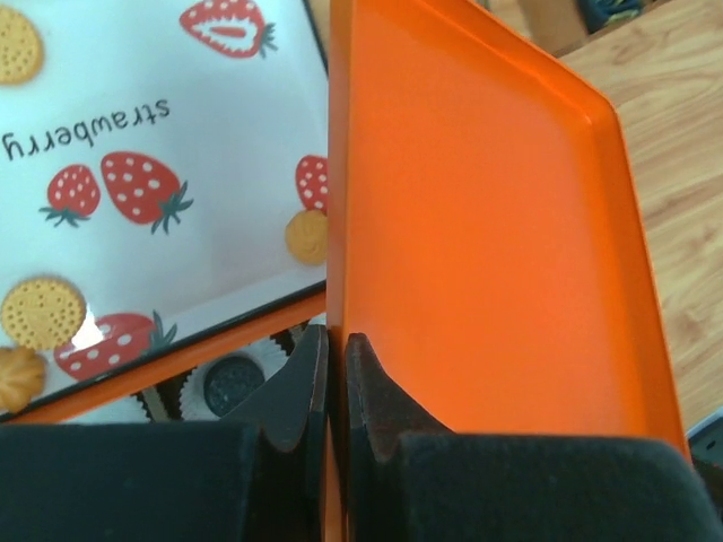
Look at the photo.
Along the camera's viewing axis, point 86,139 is 320 millimetres out.
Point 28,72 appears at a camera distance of 298 millimetres.
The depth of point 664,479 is 32 millimetres.
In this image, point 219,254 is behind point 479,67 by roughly 118 millimetres.
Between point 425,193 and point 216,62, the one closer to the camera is point 425,193.
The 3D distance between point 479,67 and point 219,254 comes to 219 millimetres.
